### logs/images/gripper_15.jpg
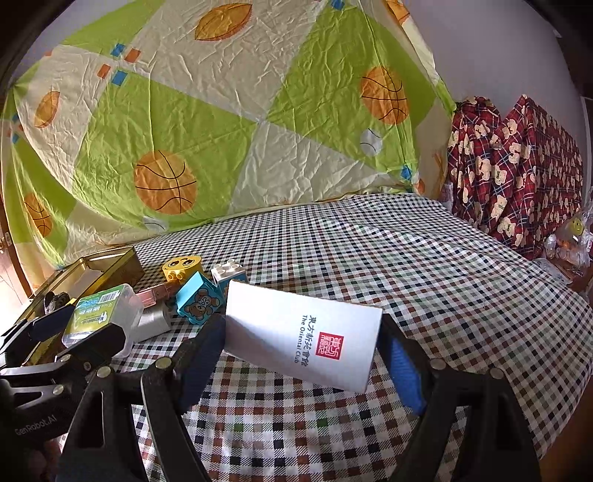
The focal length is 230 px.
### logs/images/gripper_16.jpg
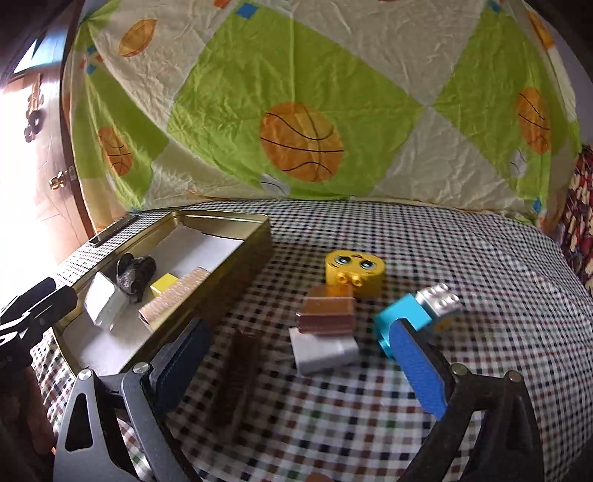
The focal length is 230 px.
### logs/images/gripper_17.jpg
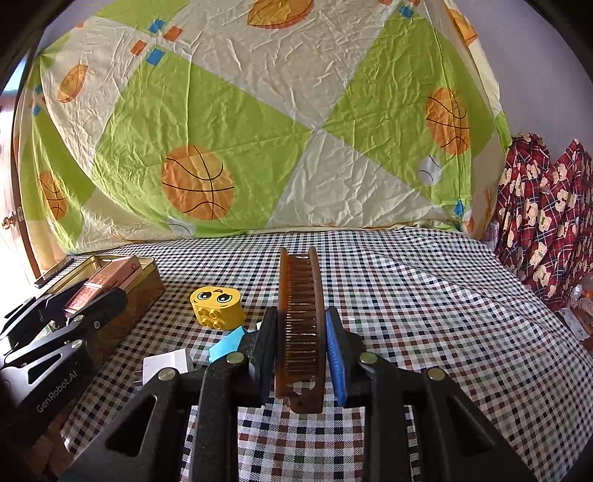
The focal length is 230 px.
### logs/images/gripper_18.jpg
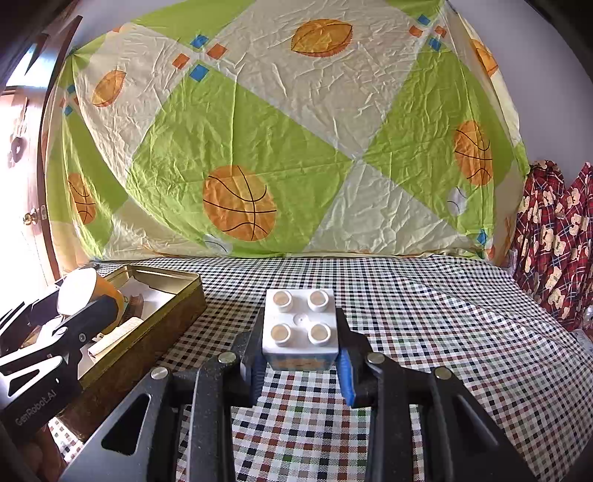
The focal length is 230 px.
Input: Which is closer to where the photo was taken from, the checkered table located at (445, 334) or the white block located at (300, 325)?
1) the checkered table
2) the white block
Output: 2)
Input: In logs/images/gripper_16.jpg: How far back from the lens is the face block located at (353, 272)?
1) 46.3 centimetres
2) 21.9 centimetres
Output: 2)
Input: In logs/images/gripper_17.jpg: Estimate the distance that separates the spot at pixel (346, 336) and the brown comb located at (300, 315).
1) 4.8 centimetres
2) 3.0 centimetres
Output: 2)
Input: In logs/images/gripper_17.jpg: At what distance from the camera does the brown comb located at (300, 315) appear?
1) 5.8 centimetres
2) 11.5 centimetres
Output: 2)
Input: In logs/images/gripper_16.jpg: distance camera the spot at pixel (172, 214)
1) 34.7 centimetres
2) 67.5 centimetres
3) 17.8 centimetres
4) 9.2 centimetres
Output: 1)
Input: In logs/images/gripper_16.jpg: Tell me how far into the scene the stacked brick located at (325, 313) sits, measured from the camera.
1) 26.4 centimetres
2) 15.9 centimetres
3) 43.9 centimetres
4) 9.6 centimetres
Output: 2)
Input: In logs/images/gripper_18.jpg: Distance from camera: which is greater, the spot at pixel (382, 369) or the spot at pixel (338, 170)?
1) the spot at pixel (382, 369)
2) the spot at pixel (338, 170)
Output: 2)
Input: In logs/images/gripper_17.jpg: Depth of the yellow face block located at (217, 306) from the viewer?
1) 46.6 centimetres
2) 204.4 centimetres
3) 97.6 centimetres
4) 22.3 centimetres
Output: 4)
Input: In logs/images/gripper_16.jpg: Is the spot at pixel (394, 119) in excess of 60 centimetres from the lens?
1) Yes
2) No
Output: 2)
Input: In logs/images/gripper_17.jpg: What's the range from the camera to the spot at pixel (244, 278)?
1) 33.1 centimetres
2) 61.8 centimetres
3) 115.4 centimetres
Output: 1)
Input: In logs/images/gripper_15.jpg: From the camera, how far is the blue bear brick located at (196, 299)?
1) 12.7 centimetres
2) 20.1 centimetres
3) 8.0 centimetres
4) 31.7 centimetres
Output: 2)
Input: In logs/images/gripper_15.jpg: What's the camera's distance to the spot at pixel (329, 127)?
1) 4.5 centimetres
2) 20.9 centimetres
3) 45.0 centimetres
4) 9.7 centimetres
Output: 3)
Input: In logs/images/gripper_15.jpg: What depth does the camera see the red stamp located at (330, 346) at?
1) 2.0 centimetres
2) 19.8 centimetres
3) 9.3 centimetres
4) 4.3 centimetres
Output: 3)
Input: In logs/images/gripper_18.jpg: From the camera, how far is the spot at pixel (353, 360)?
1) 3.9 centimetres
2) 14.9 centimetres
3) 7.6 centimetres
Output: 3)
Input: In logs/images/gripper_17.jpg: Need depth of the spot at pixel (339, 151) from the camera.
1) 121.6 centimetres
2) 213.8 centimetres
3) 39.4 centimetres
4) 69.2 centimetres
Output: 3)
